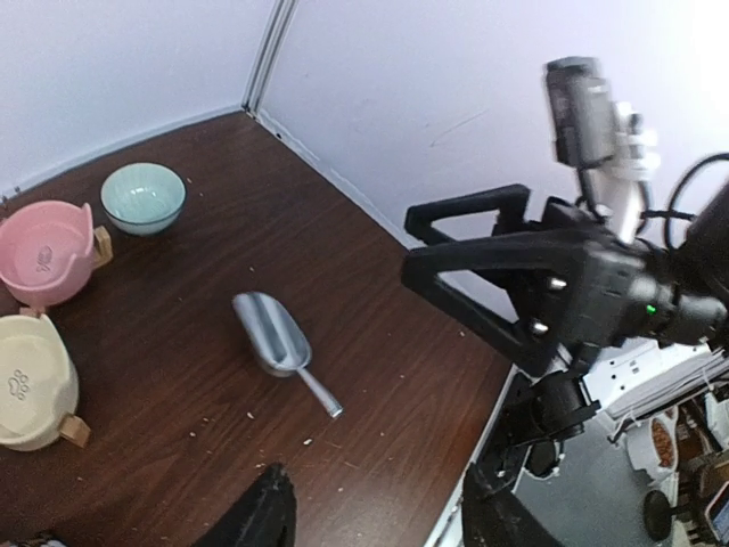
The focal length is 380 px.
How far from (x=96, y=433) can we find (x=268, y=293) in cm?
27.2

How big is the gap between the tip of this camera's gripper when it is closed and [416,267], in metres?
0.098

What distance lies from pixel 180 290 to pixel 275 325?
0.444 feet

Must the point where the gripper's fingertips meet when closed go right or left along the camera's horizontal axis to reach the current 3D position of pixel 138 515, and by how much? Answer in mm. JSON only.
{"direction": "left", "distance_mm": 223}

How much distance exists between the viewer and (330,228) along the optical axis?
60.2 cm

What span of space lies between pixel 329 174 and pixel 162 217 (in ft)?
1.141

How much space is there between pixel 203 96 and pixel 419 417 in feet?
2.173

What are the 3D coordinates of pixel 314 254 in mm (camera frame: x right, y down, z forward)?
(-87, -44, 555)

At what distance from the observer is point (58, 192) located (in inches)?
16.05

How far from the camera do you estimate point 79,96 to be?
1.283 ft

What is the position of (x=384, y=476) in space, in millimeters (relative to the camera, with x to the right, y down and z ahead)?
(12, 221, 405)

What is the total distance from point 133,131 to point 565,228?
666 millimetres

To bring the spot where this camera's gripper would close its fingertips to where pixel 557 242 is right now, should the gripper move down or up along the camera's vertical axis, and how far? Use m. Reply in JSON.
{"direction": "up", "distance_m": 0.070}

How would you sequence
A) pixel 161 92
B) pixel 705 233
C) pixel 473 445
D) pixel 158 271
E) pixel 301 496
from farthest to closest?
pixel 161 92
pixel 473 445
pixel 158 271
pixel 301 496
pixel 705 233

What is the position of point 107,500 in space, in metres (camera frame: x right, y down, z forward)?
(-0.251, 0.203, 0.260)

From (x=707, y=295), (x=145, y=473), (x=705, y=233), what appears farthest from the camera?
(x=145, y=473)

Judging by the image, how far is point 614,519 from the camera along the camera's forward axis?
497 mm

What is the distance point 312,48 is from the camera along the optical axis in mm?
612

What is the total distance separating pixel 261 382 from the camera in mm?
410

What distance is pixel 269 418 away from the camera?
1.278ft

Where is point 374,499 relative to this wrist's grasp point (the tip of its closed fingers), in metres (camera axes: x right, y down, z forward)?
(-0.001, 0.187, 0.290)

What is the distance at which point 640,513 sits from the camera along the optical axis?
0.526 m

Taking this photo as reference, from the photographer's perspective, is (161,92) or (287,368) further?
(161,92)

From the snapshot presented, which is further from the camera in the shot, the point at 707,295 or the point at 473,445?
the point at 473,445

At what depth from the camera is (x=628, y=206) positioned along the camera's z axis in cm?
15.7

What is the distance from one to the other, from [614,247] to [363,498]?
36.3 centimetres

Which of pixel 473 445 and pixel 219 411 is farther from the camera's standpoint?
pixel 473 445
